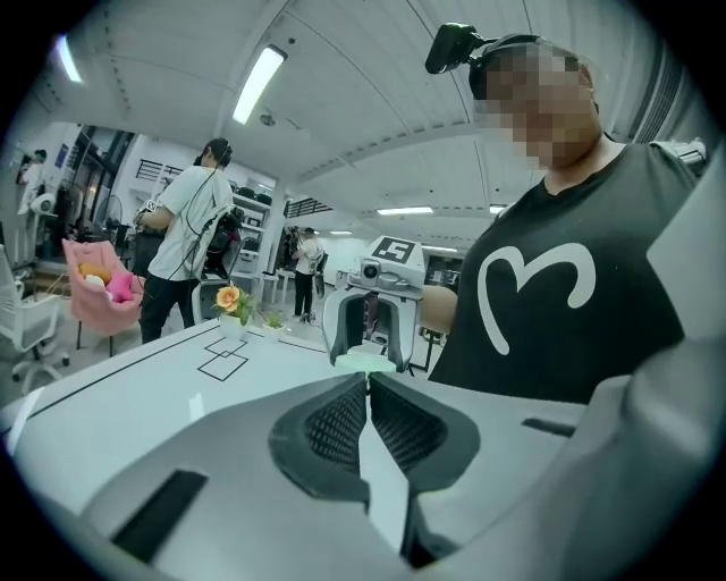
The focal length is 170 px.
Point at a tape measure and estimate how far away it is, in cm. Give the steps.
Location: (366, 361)
Endpoints: (336, 359), (395, 366)
Apparent span = √((395 - 336)² + (366 - 359)²) = 59 px
Physical span ≈ 4.9 cm
Depth = focal length · physical span / apparent span = 170 · 4.9 / 59 = 14.1 cm
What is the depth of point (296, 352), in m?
0.445
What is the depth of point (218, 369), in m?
0.270
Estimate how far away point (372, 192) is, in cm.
356.6
